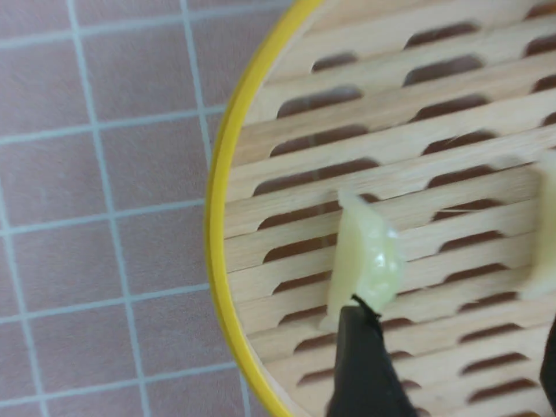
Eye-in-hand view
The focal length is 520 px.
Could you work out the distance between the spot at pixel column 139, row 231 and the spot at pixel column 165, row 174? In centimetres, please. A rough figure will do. 3 cm
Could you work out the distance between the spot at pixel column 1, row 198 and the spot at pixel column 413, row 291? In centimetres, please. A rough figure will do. 18 cm
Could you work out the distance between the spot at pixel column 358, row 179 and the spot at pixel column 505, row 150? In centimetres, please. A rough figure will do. 6 cm
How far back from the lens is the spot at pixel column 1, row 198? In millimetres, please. 218 mm
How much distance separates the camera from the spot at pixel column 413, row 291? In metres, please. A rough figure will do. 0.21 m
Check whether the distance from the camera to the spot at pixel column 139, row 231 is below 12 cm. No
